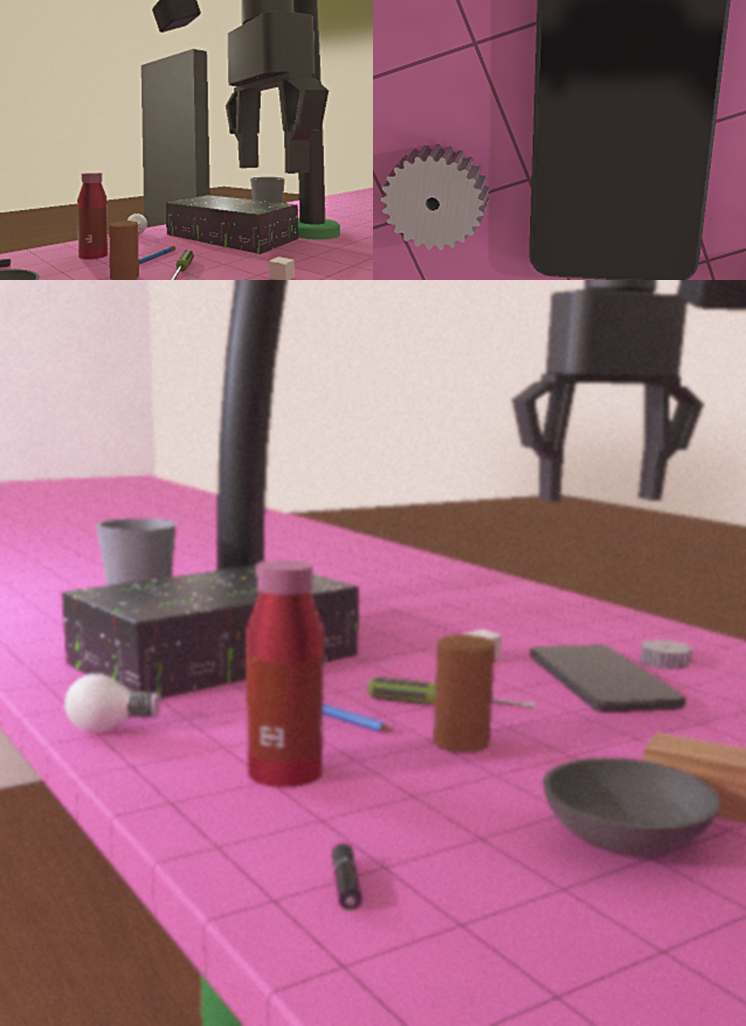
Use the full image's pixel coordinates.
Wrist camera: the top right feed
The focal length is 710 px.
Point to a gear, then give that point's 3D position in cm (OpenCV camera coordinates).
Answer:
(435, 197), at (-4.8, 2.2, 27.7)

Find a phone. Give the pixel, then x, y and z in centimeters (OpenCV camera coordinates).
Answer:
[626, 93], at (2.5, -1.7, 26.3)

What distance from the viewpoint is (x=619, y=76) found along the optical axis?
10.29 inches

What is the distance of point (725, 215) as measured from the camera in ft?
0.939

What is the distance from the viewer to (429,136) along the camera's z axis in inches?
11.14

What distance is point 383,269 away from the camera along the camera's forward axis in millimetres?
304

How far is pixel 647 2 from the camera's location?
0.252 m

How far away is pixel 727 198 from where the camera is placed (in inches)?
11.17
